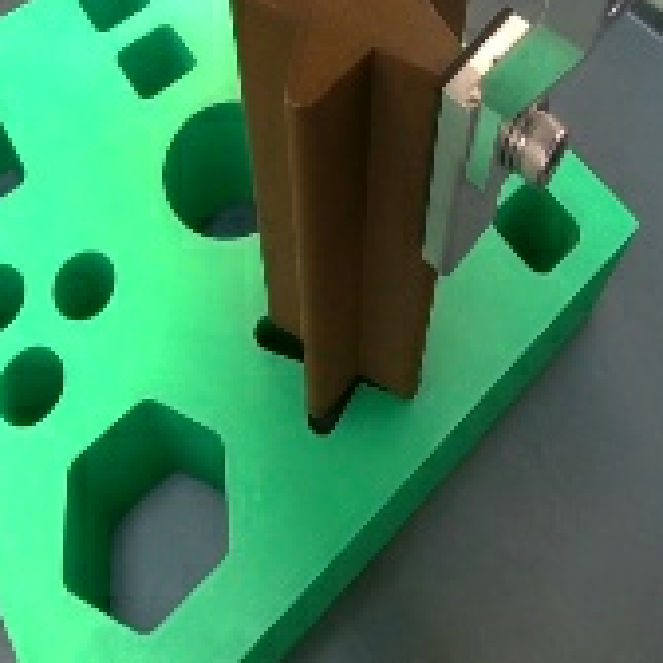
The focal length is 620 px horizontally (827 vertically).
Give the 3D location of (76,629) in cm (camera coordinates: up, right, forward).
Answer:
(-6.1, -7.0, 17.1)

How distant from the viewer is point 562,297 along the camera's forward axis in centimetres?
21.4

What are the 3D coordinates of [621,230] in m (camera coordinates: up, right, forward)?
(0.028, 0.107, 0.226)

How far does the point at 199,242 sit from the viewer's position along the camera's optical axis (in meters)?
0.220

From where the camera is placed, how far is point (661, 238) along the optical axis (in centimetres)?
28.5

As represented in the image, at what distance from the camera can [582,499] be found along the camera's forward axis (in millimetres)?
239

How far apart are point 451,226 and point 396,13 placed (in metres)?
0.035

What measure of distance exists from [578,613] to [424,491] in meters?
0.064

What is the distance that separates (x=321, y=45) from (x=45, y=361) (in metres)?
0.140

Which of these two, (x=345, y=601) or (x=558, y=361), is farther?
(x=558, y=361)

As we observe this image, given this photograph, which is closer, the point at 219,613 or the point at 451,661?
the point at 219,613

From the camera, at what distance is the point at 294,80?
113 millimetres

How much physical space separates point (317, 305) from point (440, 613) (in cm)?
11.5

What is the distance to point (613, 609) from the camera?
22.4cm

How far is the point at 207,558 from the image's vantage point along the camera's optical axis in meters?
0.228

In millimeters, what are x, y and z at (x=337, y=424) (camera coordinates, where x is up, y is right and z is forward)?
(-22, 2, 196)

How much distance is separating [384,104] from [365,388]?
9.1 centimetres

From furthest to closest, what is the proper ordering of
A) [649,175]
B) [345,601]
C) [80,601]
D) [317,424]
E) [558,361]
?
[649,175] → [558,361] → [345,601] → [317,424] → [80,601]

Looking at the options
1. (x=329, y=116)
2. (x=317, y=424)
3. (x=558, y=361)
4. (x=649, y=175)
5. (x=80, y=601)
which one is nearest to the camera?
(x=329, y=116)

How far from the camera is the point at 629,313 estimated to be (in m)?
0.270

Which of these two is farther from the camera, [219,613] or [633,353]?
[633,353]

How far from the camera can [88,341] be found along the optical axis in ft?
0.670
